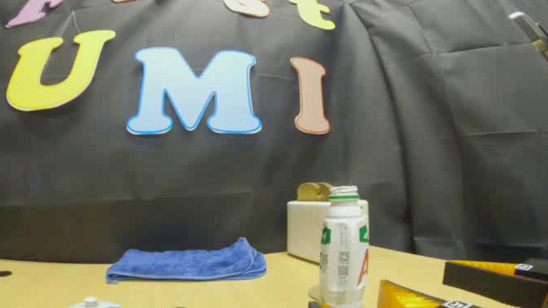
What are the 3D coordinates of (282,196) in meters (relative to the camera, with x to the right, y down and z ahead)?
(0.023, 0.121, 0.659)

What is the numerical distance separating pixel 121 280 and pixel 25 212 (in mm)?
440

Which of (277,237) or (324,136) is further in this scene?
(324,136)

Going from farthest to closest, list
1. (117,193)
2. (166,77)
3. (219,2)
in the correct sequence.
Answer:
(219,2), (166,77), (117,193)

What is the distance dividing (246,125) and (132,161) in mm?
318

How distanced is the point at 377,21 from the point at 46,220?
140.4 centimetres

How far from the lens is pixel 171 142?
0.641 meters

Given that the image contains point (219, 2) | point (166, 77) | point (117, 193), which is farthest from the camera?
point (219, 2)

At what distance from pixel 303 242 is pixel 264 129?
1.126ft

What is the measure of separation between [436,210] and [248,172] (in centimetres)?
61.6

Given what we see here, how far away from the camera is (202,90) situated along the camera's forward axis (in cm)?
68.9

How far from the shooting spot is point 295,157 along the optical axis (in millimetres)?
689

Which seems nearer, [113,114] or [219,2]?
[113,114]

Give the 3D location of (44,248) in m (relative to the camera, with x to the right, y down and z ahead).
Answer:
(-0.669, 0.282, 0.498)

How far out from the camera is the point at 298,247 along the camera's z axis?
604 mm

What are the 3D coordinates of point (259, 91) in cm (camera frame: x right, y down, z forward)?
(-3.6, -20.2, 72.2)

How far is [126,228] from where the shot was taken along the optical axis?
0.569 metres

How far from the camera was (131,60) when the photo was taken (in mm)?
680

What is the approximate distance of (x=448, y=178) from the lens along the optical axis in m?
0.751

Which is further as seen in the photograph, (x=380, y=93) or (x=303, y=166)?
(x=380, y=93)

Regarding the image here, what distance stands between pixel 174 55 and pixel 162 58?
3.8 centimetres

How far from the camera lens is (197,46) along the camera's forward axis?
0.727 m

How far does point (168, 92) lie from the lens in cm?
67.2
